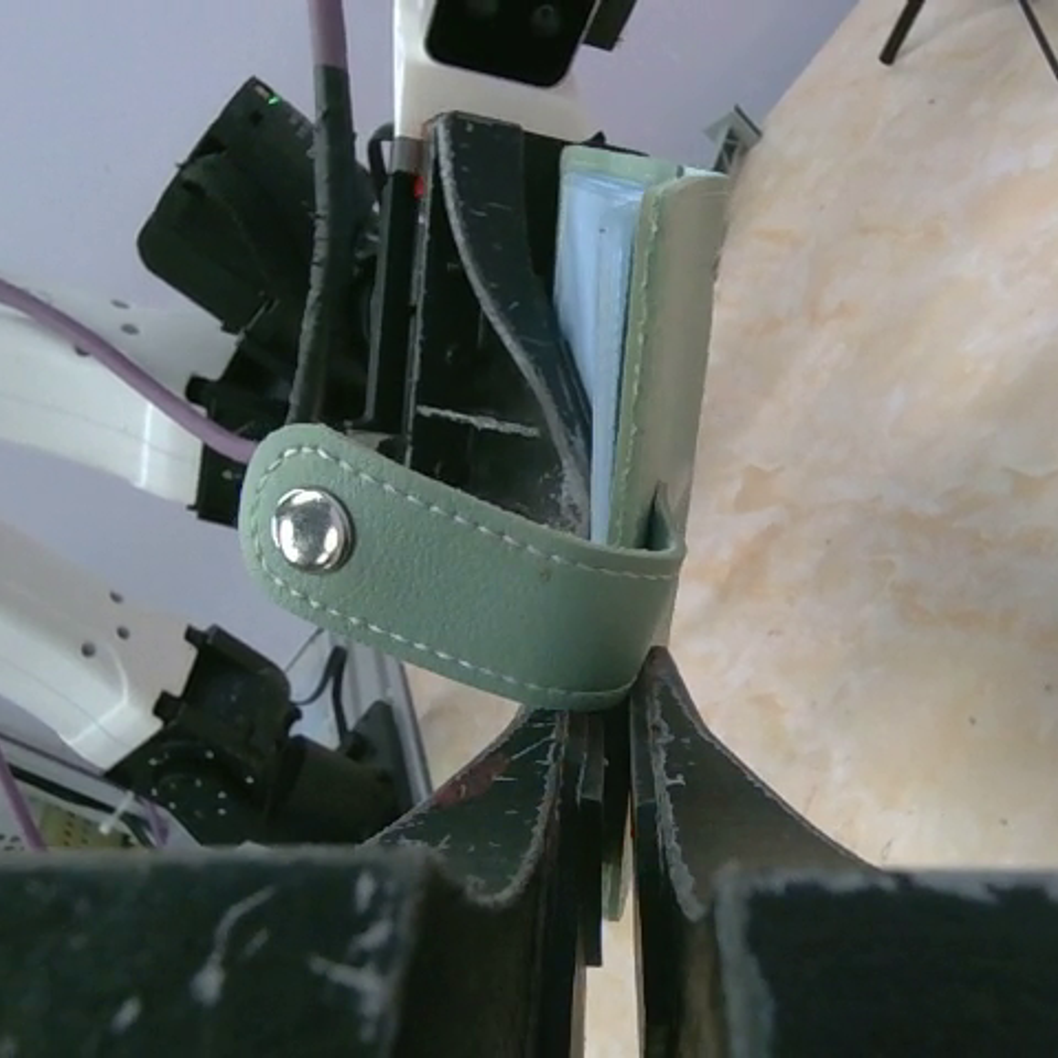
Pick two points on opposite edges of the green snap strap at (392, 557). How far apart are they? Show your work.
True size ≈ 4.9 cm
Endpoints: (240, 516), (657, 628)
Apparent size = √((657 − 240)² + (628 − 516)²) = 432 px
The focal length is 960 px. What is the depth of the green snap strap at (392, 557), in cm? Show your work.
Distance from the camera = focal length × true size / apparent size = 960 × 4.9 / 432 = 10.9 cm
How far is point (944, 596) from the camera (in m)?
0.342
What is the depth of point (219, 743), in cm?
45.6
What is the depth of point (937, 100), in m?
0.544
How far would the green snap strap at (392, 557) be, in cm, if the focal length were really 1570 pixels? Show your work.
Distance from the camera = focal length × true size / apparent size = 1570 × 4.9 / 432 = 17.8 cm
